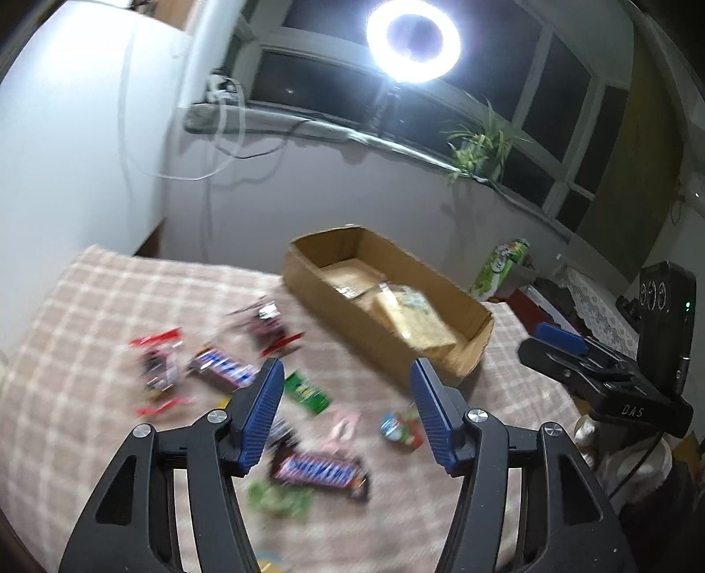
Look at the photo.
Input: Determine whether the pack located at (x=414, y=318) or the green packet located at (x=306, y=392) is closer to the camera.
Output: The green packet is nearer the lens.
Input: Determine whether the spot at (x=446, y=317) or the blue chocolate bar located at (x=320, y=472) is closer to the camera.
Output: The blue chocolate bar located at (x=320, y=472) is nearer the lens.
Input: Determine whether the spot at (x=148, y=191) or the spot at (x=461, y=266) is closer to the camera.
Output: The spot at (x=148, y=191) is nearer the lens.
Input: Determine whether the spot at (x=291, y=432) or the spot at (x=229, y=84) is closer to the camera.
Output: The spot at (x=291, y=432) is nearer the lens.
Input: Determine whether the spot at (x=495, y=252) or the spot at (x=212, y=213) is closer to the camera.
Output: The spot at (x=212, y=213) is nearer the lens.
